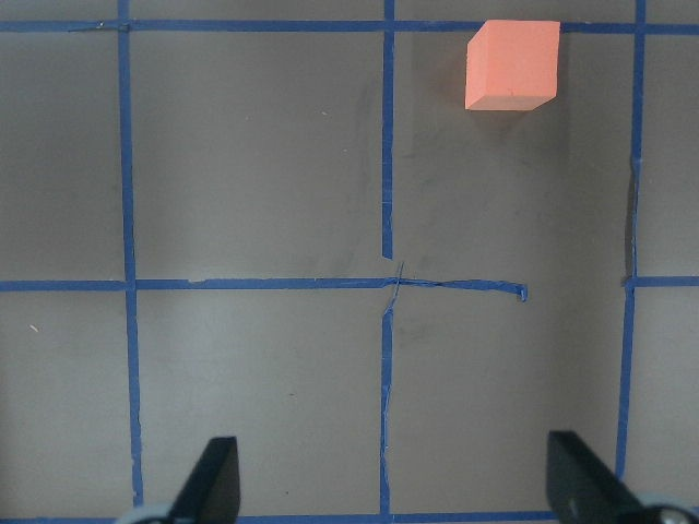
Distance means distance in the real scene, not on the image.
The segment joining pixel (392, 174) and pixel (251, 35) has a length of 18 cm.
The estimated depth of pixel (251, 35) from the camera is 46 cm.
The distance from the camera to pixel (310, 444) is 50 cm.
From the lens, pixel (571, 50) is about 47 cm away.
The estimated depth of pixel (237, 43) from the camera is 46 cm.
